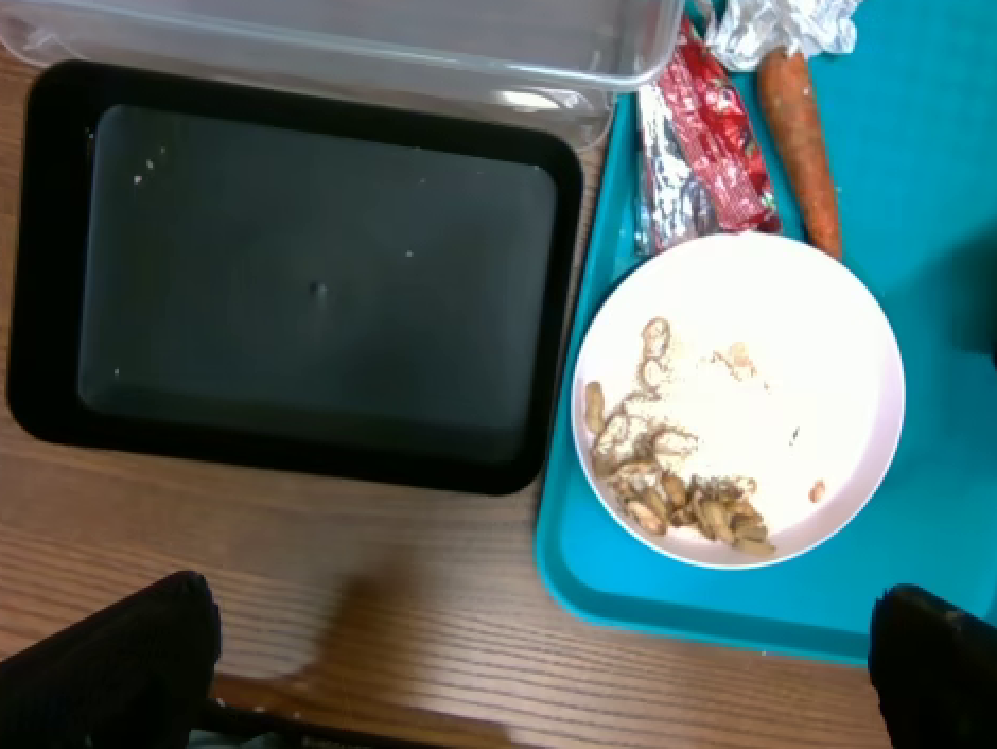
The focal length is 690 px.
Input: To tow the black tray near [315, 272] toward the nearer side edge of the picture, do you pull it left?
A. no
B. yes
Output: B
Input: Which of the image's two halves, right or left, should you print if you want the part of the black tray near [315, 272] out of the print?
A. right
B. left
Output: A
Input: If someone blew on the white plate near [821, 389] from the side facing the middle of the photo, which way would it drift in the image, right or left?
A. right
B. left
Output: A
